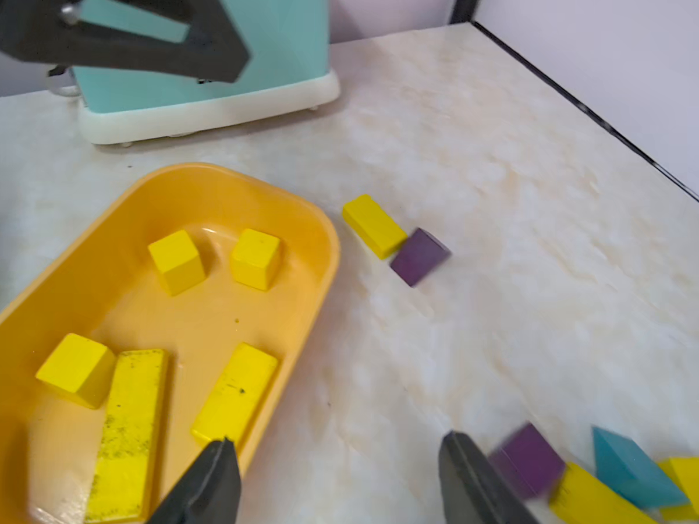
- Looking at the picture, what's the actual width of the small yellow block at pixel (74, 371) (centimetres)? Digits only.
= 3.9
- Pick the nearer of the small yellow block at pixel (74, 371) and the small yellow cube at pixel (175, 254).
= small yellow block
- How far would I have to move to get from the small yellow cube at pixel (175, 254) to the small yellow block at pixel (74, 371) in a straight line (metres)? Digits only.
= 0.093
